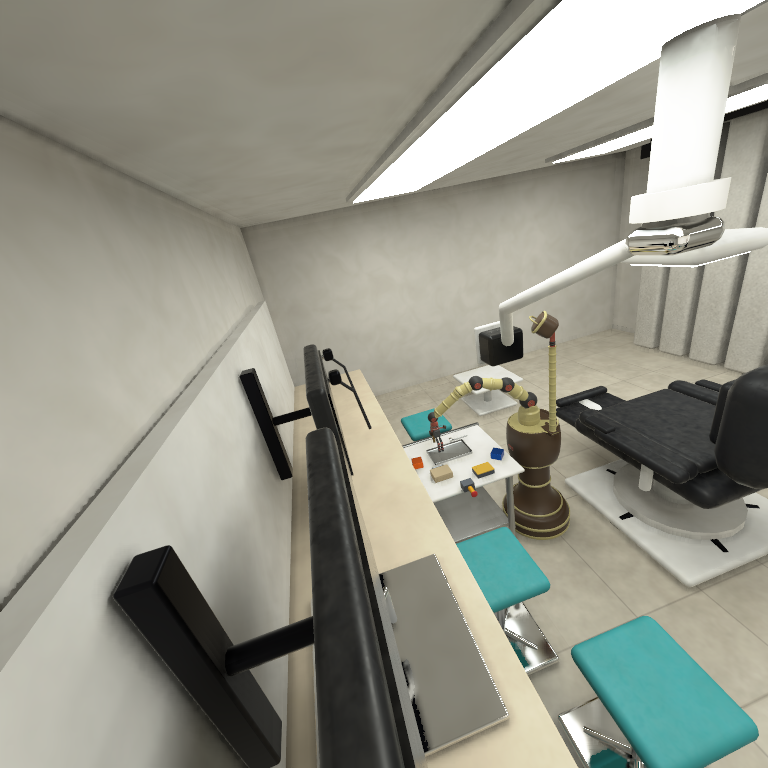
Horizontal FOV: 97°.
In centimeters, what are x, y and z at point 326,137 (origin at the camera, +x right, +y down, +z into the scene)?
(-27.9, -119.8, 162.7)

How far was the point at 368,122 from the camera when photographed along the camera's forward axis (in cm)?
154.5

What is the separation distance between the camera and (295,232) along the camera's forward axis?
4.744m

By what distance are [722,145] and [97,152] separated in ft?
20.083

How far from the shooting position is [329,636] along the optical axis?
532 millimetres

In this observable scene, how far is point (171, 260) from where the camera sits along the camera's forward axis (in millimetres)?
1784

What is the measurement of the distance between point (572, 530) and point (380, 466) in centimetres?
171.9

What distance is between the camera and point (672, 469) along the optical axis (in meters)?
2.102

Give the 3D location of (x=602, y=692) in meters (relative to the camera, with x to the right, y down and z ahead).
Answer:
(0.882, 1.246, 1.352)

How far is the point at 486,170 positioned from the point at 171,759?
514.4 cm

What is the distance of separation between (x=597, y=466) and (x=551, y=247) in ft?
13.146

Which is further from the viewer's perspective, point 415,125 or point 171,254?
point 171,254

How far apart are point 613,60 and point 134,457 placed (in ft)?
6.806

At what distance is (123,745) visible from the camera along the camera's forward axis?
1.907 ft

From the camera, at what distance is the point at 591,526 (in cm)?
279.8

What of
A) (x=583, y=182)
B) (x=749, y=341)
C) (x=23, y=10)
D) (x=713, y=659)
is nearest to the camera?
(x=23, y=10)

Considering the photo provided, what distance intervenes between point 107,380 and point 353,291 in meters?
4.458

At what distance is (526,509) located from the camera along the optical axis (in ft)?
9.185

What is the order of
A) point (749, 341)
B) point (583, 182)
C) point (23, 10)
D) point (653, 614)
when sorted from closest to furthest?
point (23, 10)
point (653, 614)
point (749, 341)
point (583, 182)

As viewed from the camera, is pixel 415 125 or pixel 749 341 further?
pixel 749 341

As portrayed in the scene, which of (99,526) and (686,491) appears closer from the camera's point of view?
(99,526)

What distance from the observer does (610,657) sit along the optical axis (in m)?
1.439

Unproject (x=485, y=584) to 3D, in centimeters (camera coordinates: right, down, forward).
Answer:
(55.4, 109.5, 182.8)
